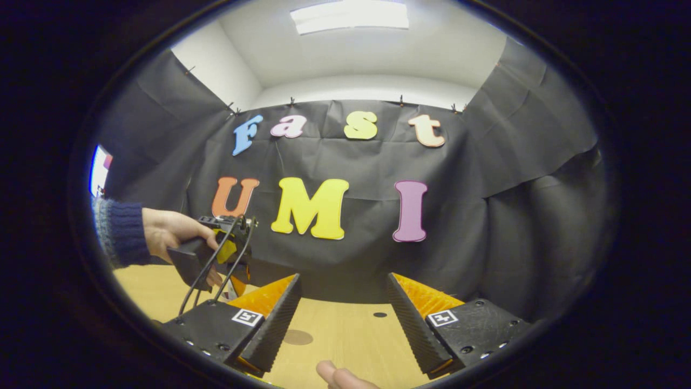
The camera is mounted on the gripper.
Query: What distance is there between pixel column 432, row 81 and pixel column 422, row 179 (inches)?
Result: 89.9 inches
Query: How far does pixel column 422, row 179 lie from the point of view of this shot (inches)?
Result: 30.9 inches
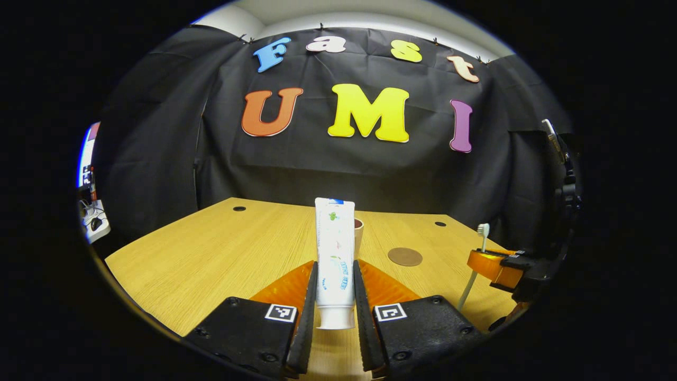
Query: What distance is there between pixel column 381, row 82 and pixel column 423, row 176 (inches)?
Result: 20.8 inches
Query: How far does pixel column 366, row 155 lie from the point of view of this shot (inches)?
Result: 26.2 inches
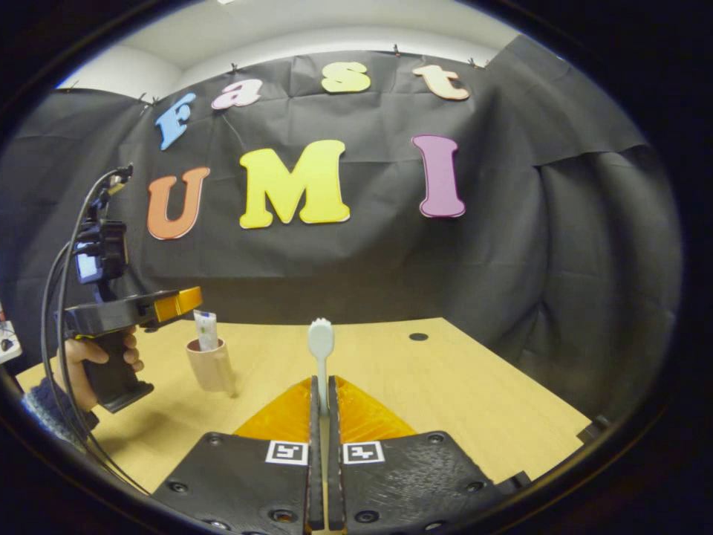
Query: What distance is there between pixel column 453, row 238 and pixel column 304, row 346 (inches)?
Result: 22.3 inches
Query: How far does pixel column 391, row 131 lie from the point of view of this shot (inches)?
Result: 27.1 inches
